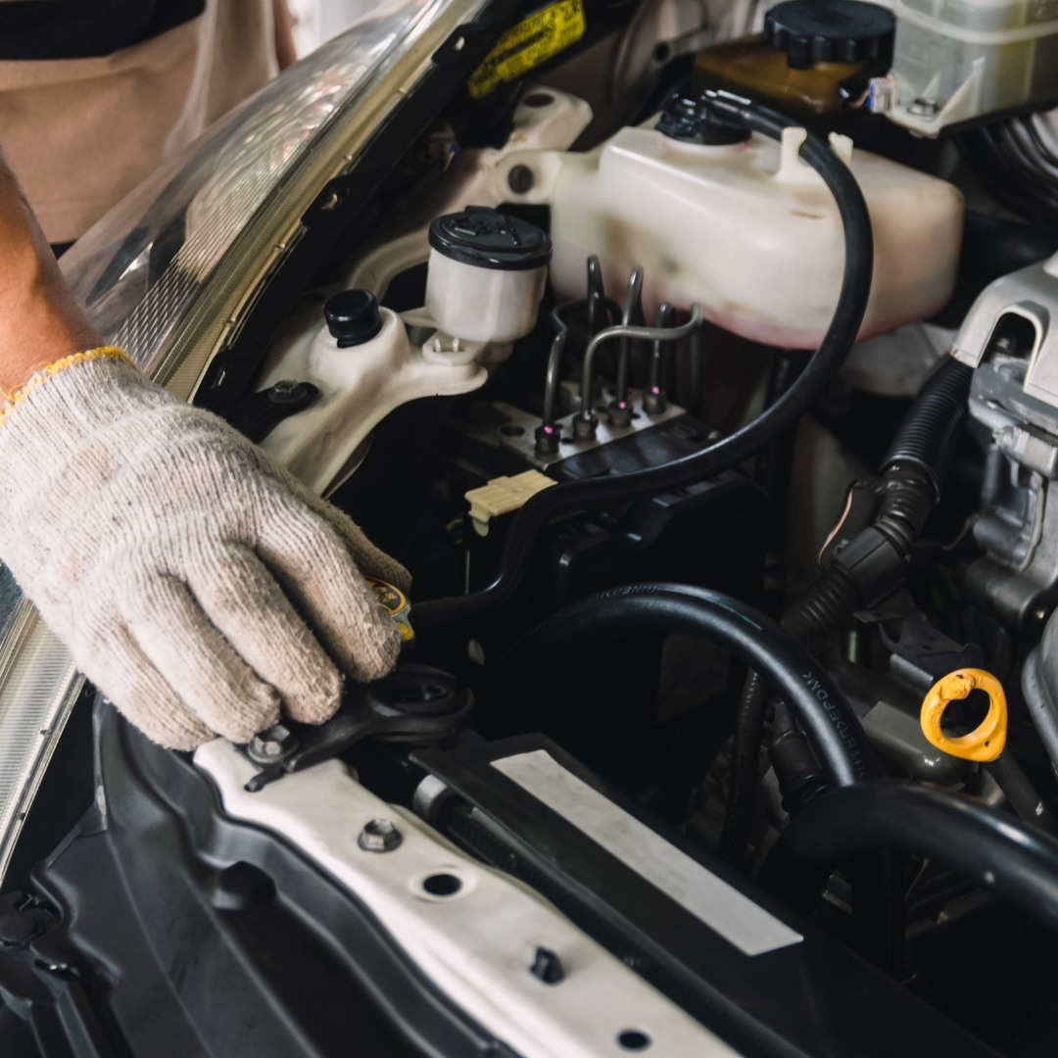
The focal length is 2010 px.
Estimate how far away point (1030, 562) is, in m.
0.899
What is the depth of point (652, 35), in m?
1.122
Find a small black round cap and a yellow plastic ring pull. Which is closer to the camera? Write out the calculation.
Small black round cap: pixel (490, 240), depth ~ 94.6 cm
Yellow plastic ring pull: pixel (981, 735), depth ~ 80.1 cm
Depths: 80.1 < 94.6
Closer: yellow plastic ring pull
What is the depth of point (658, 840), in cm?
72.9
